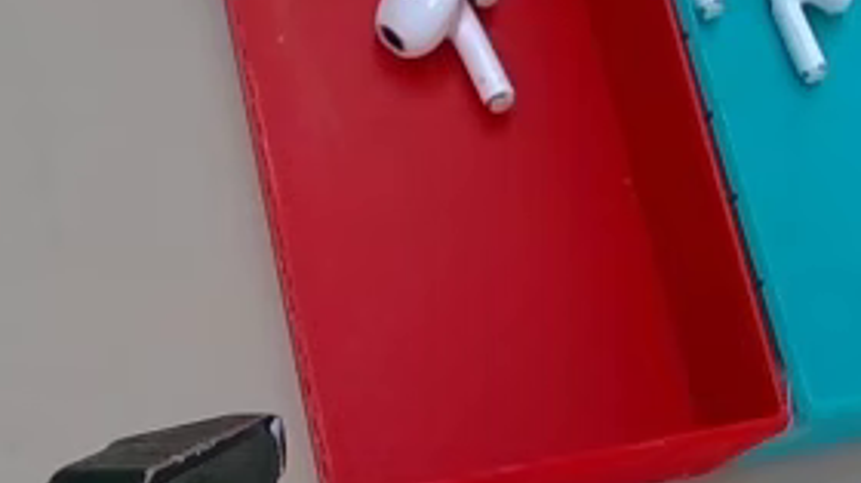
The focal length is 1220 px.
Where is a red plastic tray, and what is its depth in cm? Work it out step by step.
Location: (524, 309)
Opposite edges: (254, 121), (677, 36)
Apparent span = sqrt((677 - 254)^2 + (121 - 36)^2) = 431 px
Physical span: about 7.8 cm
Distance = focal length * physical span / apparent span = 1220 * 7.8 / 431 = 22.1 cm
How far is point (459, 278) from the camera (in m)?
0.222
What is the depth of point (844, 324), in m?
0.245
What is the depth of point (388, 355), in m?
0.213
